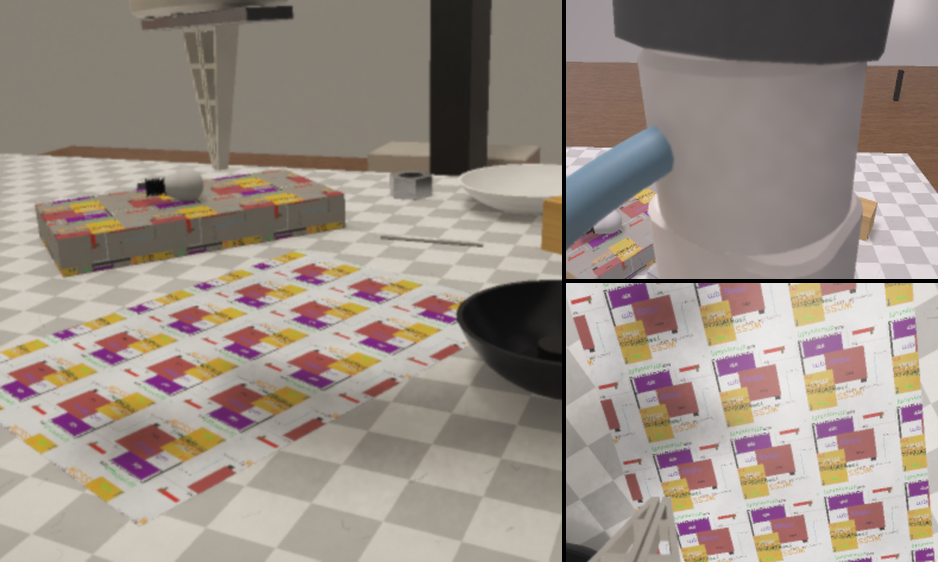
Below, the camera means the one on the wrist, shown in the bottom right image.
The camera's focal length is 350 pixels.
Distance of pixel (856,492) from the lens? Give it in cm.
It's about 25.5 cm away.
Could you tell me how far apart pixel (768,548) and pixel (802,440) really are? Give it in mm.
They're about 90 mm apart.
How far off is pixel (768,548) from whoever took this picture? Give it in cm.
About 26.8 cm.
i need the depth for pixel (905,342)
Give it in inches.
Pixel (905,342) sits about 8.8 in away.
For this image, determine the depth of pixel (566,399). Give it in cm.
I'd say 22.9 cm.
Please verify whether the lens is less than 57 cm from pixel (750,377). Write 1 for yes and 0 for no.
1
